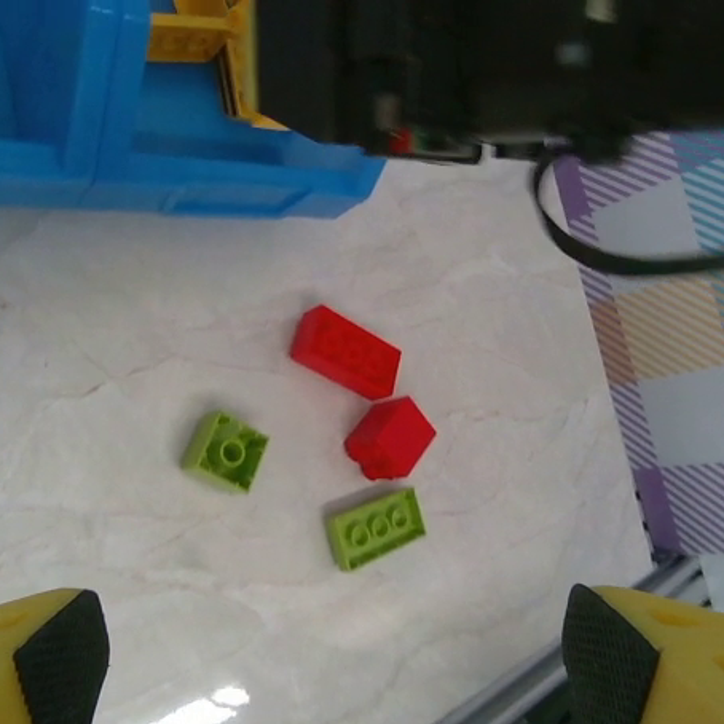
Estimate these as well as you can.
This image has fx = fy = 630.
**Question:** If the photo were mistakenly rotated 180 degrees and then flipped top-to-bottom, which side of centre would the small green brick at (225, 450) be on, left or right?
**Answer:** right

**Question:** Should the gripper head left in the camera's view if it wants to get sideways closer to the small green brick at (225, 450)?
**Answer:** yes

